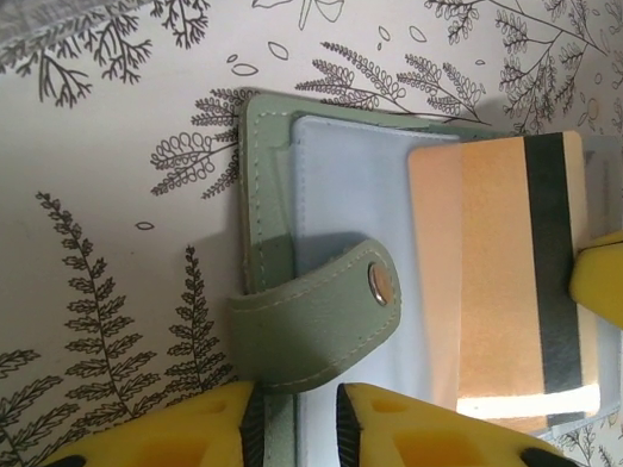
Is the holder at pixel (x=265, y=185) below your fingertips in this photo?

No

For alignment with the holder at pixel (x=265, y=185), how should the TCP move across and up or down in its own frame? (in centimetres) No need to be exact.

Left: 1 cm, up: 4 cm

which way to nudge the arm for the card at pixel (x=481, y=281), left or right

Right

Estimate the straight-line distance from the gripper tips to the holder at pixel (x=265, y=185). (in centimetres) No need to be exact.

5 cm

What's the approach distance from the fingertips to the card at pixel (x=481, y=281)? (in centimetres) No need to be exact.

4 cm

